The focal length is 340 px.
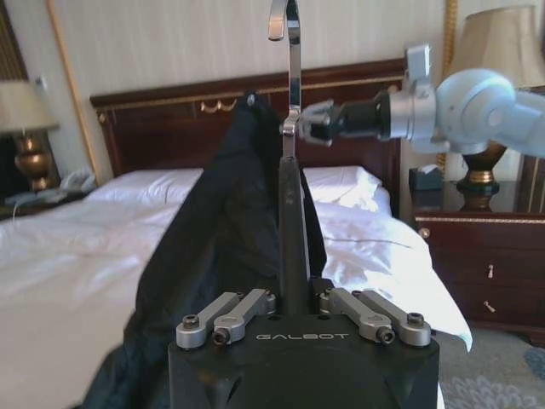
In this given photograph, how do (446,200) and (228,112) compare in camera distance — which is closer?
(446,200)

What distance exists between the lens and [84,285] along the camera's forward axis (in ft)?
3.290

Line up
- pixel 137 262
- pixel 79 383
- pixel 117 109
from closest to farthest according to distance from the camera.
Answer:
pixel 79 383
pixel 137 262
pixel 117 109

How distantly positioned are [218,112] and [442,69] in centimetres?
122.1

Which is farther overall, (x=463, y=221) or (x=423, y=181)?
(x=423, y=181)

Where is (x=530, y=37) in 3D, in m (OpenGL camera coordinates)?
(0.950, 0.636, -1.241)

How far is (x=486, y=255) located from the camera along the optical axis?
1.333 meters

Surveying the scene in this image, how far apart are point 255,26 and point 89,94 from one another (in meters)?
1.271

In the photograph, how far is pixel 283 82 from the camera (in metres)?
1.832

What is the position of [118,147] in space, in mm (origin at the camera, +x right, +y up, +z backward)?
(-1079, 422, -2312)

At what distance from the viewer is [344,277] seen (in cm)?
86.6

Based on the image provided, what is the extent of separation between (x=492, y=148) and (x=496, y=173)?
0.963 feet

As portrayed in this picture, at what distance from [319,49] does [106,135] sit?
4.971ft

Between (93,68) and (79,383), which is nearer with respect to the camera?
(79,383)

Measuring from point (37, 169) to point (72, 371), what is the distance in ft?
7.004

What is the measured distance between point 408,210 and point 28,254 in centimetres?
179.6

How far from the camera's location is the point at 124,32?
2061 millimetres

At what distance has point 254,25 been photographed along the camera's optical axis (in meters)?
1.827

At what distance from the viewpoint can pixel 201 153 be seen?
2147mm

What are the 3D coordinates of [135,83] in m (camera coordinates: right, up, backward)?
(-0.898, 0.808, -2.158)

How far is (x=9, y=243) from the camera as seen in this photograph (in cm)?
146.3

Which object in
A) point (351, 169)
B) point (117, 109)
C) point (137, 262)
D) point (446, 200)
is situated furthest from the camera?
point (117, 109)

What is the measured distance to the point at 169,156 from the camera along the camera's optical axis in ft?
7.298
